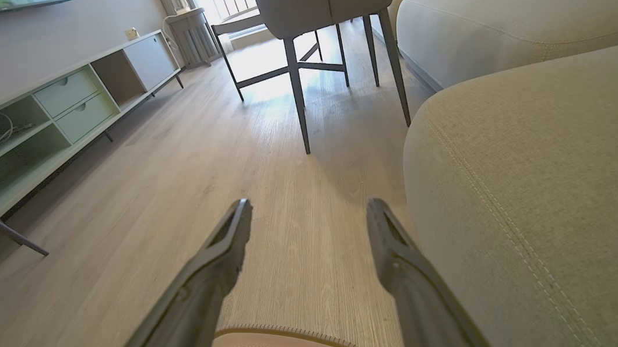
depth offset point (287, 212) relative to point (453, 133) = 19.5 inches
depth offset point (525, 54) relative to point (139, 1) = -94.6 inches
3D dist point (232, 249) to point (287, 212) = 31.0 inches
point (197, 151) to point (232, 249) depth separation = 53.1 inches
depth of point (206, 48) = 136.7 inches
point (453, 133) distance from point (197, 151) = 51.1 inches
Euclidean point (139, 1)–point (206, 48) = 32.2 inches
